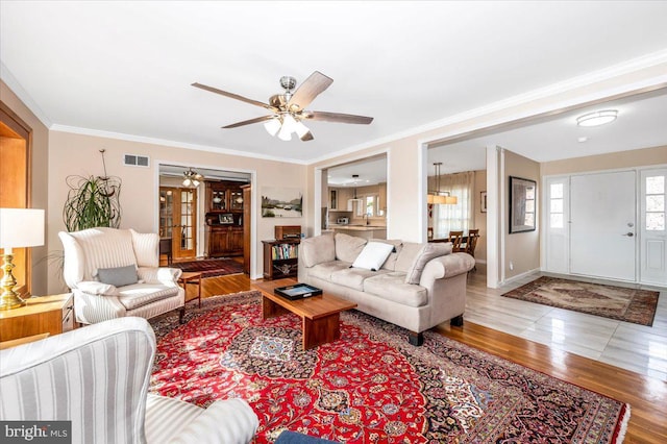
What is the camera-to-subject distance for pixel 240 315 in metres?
3.51

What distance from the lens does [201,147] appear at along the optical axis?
16.4ft

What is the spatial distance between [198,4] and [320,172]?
4.53 metres

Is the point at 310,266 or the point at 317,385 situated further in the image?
the point at 310,266

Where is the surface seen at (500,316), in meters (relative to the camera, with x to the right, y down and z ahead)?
(2.09, 1.18, 3.55)

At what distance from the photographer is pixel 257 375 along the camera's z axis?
221cm

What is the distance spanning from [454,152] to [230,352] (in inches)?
204

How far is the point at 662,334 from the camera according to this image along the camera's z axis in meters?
3.03

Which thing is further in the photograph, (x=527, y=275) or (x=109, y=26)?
(x=527, y=275)

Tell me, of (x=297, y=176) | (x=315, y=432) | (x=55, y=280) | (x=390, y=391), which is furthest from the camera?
(x=297, y=176)

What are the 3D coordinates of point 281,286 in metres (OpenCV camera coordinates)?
(-0.61, 0.76, 3.38)

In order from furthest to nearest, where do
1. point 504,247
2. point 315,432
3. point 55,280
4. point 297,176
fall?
point 297,176 → point 504,247 → point 55,280 → point 315,432

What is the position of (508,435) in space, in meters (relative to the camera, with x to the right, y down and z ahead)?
(1.01, 1.24, 1.65)

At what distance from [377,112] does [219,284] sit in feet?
13.3

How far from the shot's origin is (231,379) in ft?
7.11

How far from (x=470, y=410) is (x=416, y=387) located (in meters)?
0.36

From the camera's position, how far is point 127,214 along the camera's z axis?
4.39 metres

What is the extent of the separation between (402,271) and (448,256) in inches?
30.8

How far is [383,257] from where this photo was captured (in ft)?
12.5

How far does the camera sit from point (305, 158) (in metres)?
6.09

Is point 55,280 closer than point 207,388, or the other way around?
point 207,388

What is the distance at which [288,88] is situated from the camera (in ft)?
8.63

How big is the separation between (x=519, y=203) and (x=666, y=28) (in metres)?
4.00
